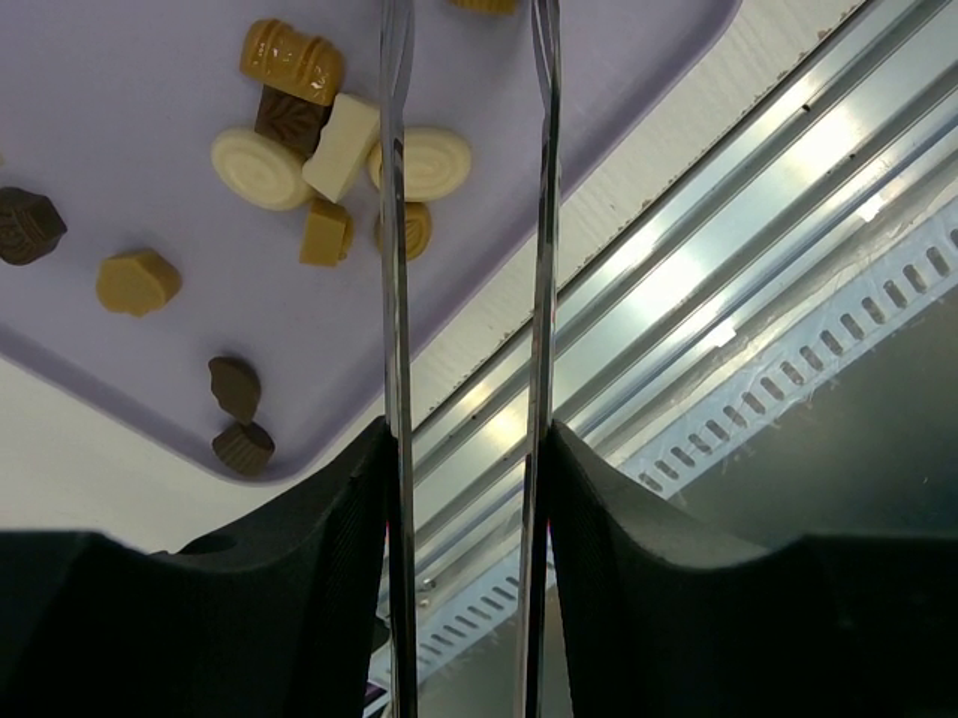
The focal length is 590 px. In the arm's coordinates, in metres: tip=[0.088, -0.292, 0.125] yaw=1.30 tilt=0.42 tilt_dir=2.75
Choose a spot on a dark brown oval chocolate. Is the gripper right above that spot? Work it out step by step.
Dark brown oval chocolate: at (234, 382)
Going straight down, the gripper lands at: (455, 290)
Error right in the picture: about -0.096 m
Error up in the picture: about -0.038 m
Picture right, in the arm's axes = (cos(yaw), sin(yaw)) = (cos(1.30), sin(1.30)) = (0.267, 0.964)
Picture up, in the arm's axes = (-sin(yaw), cos(yaw)) = (-0.964, 0.267)
Move = error right * picture right + error up * picture up = -0.096 * (0.267, 0.964) + (-0.038) * (-0.964, 0.267) = (0.011, -0.103) m
Goal = tip + move = (0.088, -0.292) + (0.011, -0.103) = (0.099, -0.395) m
Length of the move = sqrt(0.011^2 + (-0.103)^2) = 0.104 m
Lined up (within 0.02 m)? 0.104 >= 0.02, so no
